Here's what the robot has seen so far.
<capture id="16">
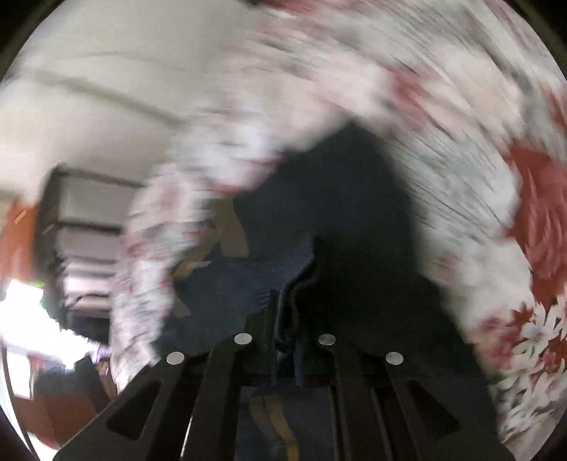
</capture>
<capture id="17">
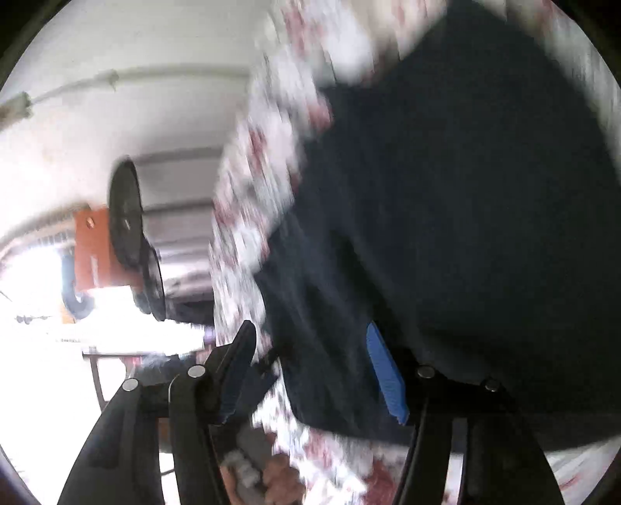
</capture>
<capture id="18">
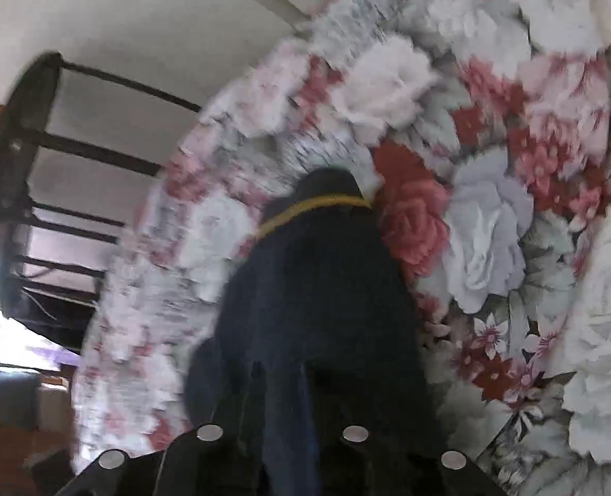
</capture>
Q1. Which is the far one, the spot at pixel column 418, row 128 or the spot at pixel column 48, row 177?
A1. the spot at pixel column 48, row 177

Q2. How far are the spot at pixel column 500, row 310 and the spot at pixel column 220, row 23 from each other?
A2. ~70.7 cm

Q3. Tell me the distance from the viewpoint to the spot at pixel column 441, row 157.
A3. ~14.9 cm

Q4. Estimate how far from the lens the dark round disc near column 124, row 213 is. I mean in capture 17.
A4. ~50.8 cm

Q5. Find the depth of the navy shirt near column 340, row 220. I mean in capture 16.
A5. ~13.2 cm

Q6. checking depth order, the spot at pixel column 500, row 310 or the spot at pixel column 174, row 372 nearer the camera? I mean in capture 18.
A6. the spot at pixel column 500, row 310

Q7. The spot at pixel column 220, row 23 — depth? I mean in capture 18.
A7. ~53.9 cm

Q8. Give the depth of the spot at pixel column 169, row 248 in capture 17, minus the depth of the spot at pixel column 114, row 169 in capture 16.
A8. 43.1 cm

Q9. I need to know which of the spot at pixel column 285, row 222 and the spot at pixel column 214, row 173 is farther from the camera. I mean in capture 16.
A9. the spot at pixel column 214, row 173

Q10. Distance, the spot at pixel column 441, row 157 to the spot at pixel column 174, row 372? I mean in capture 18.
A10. ~28.4 cm

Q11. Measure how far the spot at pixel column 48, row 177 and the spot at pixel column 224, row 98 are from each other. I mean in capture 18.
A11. ~76.2 cm

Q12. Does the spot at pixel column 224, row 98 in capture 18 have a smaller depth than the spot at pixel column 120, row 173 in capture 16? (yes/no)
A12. yes

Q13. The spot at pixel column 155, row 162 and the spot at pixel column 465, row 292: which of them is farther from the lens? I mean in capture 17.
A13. the spot at pixel column 155, row 162

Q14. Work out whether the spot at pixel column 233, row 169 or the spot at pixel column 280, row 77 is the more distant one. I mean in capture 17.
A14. the spot at pixel column 233, row 169

